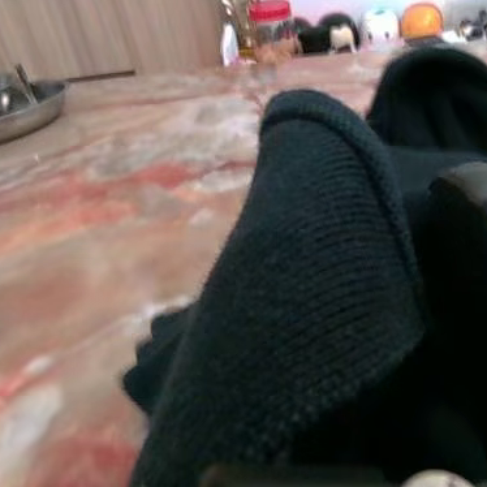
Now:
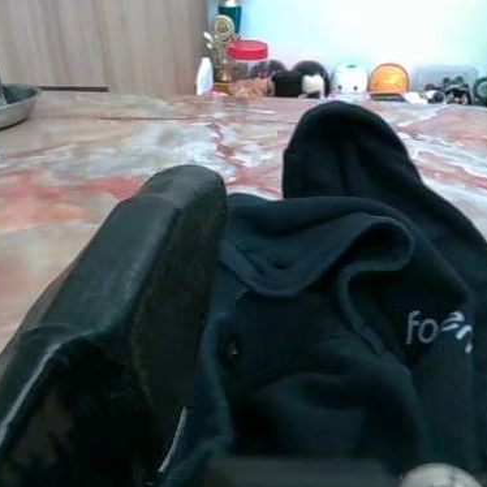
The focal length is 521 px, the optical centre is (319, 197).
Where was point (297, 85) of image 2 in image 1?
[325, 41]
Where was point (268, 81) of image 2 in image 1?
[295, 40]
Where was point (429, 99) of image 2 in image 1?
[467, 36]
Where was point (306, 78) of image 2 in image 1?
[334, 32]
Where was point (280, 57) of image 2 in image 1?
[304, 13]
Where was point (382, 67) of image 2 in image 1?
[412, 8]
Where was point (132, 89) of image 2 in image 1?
[159, 68]
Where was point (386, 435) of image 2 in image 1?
out of view
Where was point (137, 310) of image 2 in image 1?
on the gripper
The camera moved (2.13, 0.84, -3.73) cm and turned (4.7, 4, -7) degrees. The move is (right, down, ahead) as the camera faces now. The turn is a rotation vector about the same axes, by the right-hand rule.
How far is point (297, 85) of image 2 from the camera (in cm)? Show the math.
Same point in image 1: (325, 41)
Lens distortion: small
Without the rotation = (325, 41) rotated by (-4.7, -4, 7) degrees = (305, 86)
Disparity in x = 305 - 297 = 8 px, too small to triangulate
Depth by eye ≈ 138.2 cm
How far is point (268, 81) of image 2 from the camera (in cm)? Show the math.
Same point in image 1: (295, 40)
Lens distortion: small
Without the rotation = (295, 40) rotated by (-4.7, -4, 7) degrees = (276, 81)
Disparity in x = 276 - 268 = 8 px, too small to triangulate
Depth by eye ≈ 137.8 cm
